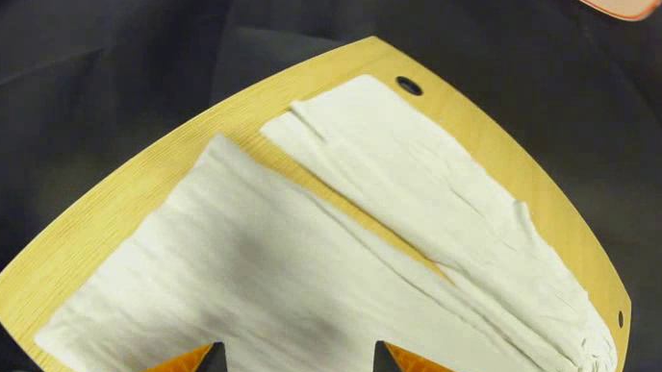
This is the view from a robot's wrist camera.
Operator: If you measured from the camera, would pixel (348, 22) or the wooden table @ (118, 193) be closer?
Robot: Looks like the wooden table @ (118, 193).
Operator: How far is pixel (225, 144) from me, looking through this camera? No need to be exact.
Robot: The camera is 283 mm from pixel (225, 144).
Operator: Distance of pixel (348, 22) relative to the wooden table @ (118, 193)? No need to be exact.
Robot: ~600 mm
